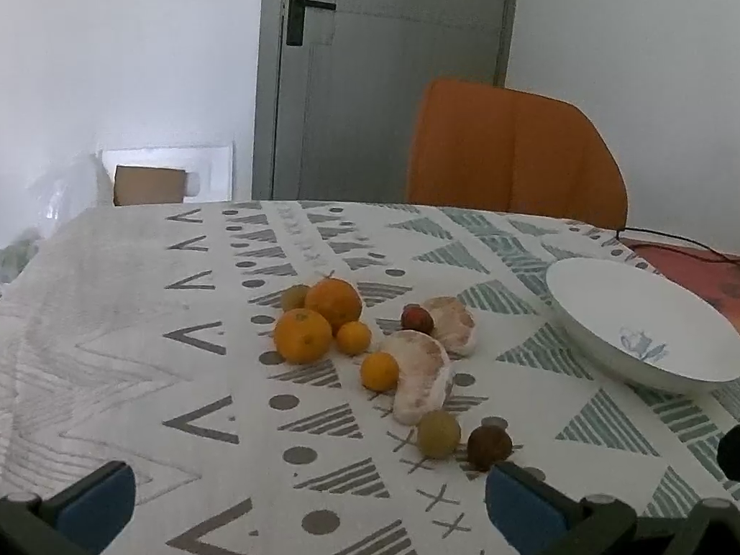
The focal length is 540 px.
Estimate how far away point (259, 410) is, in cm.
31.9
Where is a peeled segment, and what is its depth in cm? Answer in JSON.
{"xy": [424, 363], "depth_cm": 34.5}
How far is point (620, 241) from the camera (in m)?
0.67
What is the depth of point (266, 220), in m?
0.58
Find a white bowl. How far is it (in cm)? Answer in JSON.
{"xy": [640, 324], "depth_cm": 43.8}
